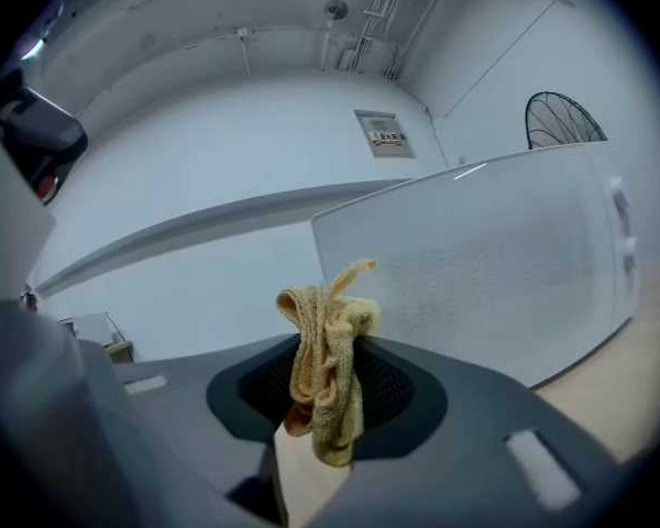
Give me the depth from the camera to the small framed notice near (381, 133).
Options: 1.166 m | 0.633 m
1.166 m
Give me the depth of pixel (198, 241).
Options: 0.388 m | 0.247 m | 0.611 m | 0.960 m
0.960 m
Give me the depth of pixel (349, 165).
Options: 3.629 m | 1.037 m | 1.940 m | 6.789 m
1.037 m
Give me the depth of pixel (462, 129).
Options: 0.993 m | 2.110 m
0.993 m
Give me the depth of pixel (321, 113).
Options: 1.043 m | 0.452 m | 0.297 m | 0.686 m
1.043 m
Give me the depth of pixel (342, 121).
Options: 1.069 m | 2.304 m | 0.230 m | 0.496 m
1.069 m
